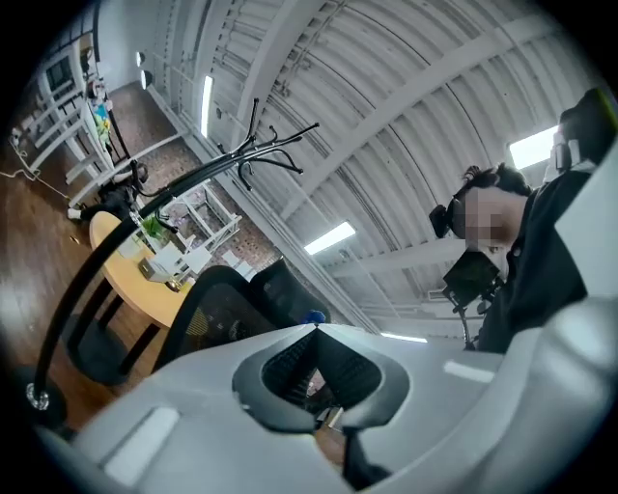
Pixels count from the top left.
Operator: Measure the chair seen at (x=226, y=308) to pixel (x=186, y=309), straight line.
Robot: 0.3 ft
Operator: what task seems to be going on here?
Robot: Unclear, maybe handling or setting up the gripper
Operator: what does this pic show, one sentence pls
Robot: A wide-angle, tilted shot from a gripper camera in an office or lab-like room, with a person on the right and furniture on the left.
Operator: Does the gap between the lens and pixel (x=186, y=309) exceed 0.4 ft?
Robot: yes
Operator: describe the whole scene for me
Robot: A tilted fisheye view of an indoor workspace with a white corrugated ceiling, exposed beams and bright strip lights. A person in dark clothing with a pixelated face is on the right, and a black coat stand, a rounded wooden table and a dark mesh chair are on the left. The white and black body of a gripper fills the bottom of the frame.
